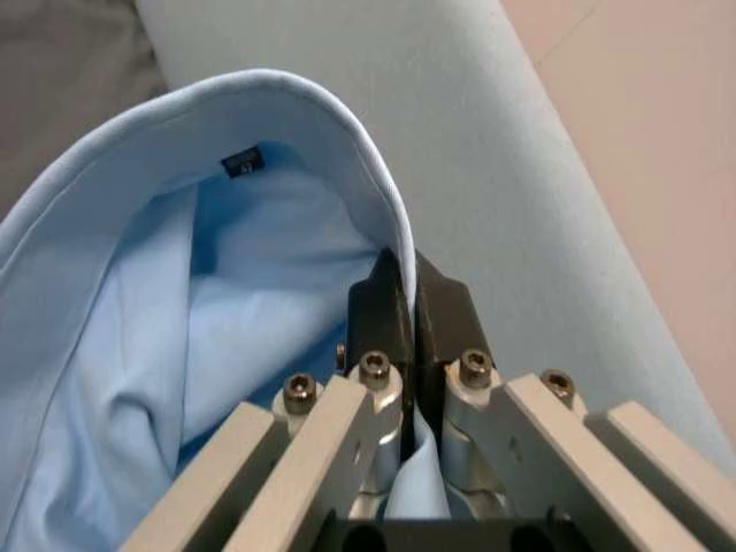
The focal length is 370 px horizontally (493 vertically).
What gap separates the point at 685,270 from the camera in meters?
0.380

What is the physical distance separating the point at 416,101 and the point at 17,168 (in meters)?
0.373

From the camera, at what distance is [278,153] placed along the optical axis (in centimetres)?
15.4

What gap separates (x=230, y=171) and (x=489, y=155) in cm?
27.3

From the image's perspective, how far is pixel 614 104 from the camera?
39.2 centimetres

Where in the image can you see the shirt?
(219, 298)

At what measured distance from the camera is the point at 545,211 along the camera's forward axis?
0.344 metres

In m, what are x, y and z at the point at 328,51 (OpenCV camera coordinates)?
(-0.042, -0.196, 0.427)

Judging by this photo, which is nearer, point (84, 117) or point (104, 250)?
point (104, 250)

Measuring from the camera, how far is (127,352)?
0.155 meters

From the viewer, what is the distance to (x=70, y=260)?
0.146 meters

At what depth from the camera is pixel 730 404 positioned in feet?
1.229

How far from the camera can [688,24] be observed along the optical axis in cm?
35.1

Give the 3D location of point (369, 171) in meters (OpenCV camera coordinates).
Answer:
(0.002, -0.028, 0.130)

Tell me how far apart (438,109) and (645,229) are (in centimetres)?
24.2

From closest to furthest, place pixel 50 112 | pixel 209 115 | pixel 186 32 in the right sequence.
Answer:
pixel 209 115
pixel 50 112
pixel 186 32

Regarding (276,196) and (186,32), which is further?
(186,32)

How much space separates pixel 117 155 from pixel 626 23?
458 mm
